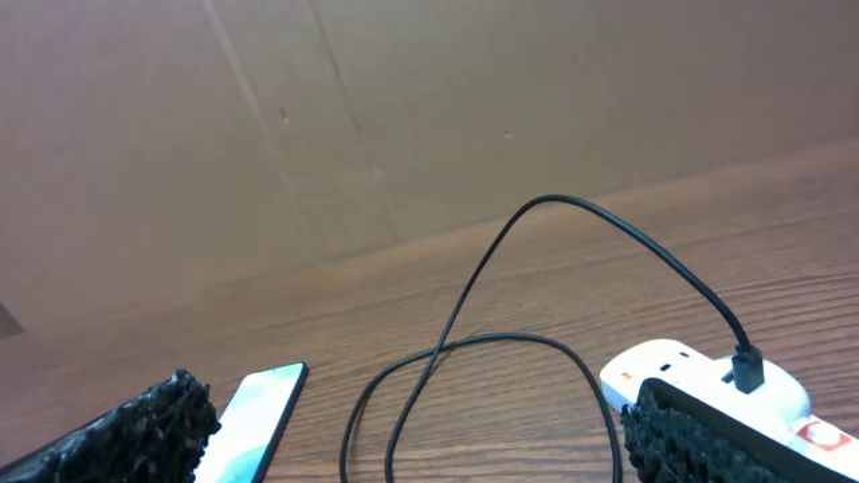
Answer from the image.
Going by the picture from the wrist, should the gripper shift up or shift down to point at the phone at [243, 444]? Down, toward the phone at [243, 444].
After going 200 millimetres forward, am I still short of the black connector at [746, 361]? no
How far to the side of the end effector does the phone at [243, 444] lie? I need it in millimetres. I'd say 157 millimetres left.
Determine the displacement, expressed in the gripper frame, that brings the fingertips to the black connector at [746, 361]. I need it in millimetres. It's 155 millimetres right, 70 millimetres down and 95 millimetres forward in the gripper's frame.
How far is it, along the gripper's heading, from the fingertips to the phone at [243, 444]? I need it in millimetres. About 190 millimetres, forward only.
